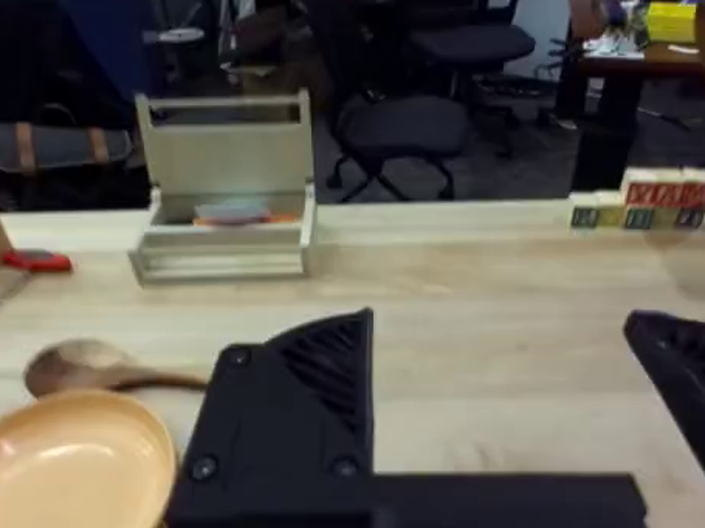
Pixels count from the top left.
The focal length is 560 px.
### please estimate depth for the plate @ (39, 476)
Around 16.7 in

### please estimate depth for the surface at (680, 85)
Around 135.7 in

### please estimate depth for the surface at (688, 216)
Around 24.9 in

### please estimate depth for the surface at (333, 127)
Around 77.2 in

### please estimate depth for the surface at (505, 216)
Around 26.9 in

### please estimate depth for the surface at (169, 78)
Around 151.9 in

